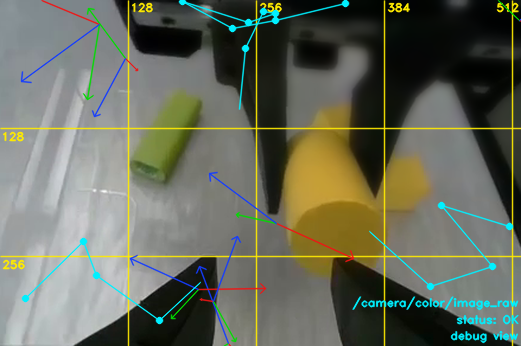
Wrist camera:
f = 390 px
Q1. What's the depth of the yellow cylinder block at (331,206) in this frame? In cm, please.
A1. About 11.1 centimeters from the camera.

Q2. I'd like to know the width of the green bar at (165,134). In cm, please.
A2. 2.8 centimeters wide.

